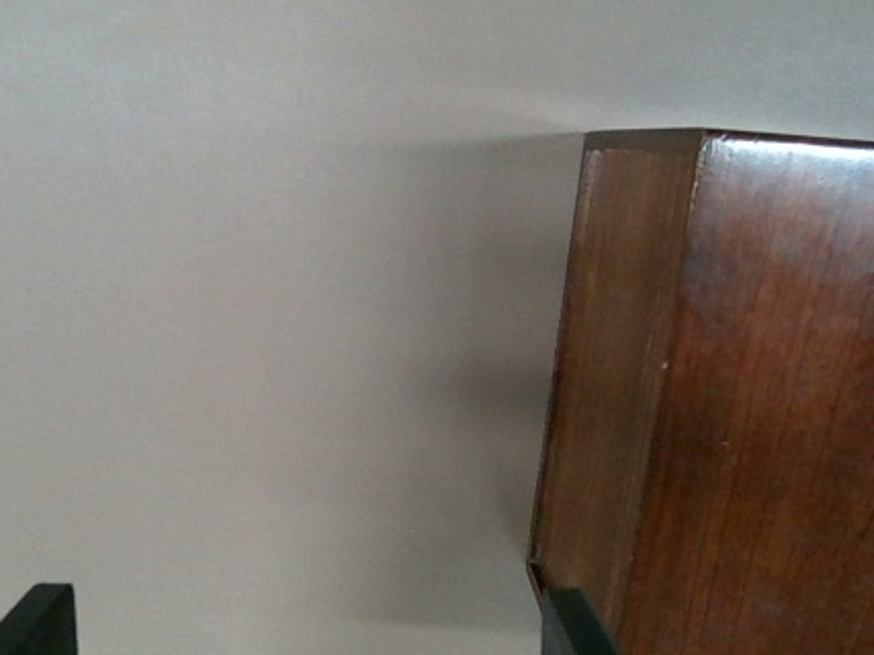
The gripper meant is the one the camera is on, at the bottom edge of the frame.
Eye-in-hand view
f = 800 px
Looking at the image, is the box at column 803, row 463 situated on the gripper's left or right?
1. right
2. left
1. right

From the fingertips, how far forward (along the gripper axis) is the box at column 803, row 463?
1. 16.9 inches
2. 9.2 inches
2. 9.2 inches

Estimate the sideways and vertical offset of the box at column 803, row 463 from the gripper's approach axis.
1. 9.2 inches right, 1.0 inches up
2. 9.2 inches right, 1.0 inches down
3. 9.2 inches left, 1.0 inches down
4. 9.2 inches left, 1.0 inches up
2. 9.2 inches right, 1.0 inches down

